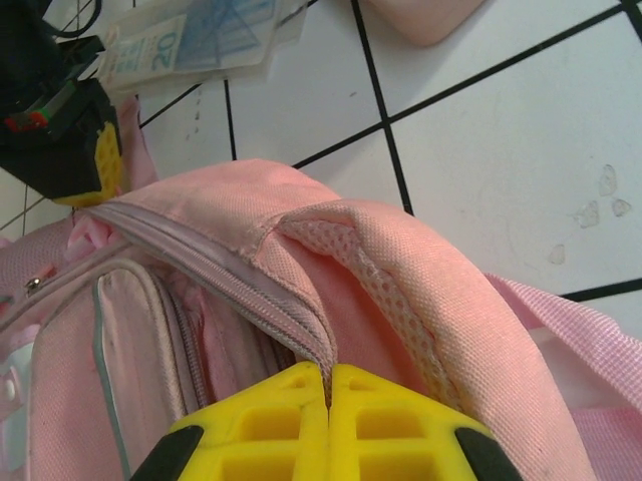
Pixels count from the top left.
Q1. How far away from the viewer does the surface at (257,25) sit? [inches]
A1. 10.2 inches

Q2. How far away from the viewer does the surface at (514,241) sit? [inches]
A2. 6.1 inches

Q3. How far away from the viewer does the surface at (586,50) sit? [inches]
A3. 6.0 inches

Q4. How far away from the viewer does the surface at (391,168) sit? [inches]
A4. 7.5 inches

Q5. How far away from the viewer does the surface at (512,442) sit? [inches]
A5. 3.1 inches

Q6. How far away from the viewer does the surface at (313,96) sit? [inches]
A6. 8.8 inches

